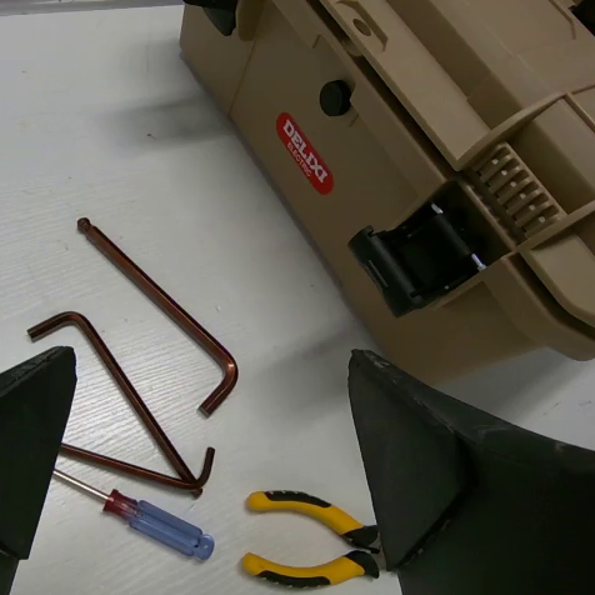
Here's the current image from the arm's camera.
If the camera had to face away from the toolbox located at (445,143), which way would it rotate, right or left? left
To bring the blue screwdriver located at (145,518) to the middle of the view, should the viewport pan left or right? left
